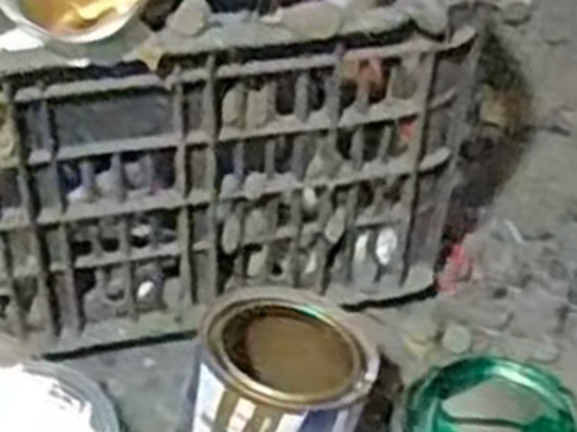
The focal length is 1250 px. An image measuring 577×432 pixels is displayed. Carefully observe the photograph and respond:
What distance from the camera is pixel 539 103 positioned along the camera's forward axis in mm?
1159

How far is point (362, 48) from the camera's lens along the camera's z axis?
742 millimetres

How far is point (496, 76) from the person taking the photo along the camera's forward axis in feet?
3.834

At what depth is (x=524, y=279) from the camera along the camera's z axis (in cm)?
99.3

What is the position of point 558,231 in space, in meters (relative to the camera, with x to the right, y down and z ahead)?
(0.224, 0.013, 1.039)

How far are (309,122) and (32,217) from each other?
186mm

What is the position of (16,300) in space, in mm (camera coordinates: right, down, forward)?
(-187, 58, 861)

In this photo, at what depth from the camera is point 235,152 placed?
2.624 feet

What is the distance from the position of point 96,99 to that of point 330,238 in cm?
22.3

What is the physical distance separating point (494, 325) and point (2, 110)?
16.36 inches

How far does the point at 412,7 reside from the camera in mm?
743

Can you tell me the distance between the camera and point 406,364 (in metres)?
0.925

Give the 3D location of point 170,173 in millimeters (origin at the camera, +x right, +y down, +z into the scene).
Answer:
(-75, -27, 801)

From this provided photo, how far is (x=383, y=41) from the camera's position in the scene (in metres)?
0.742

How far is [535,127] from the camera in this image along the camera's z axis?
113.7 centimetres
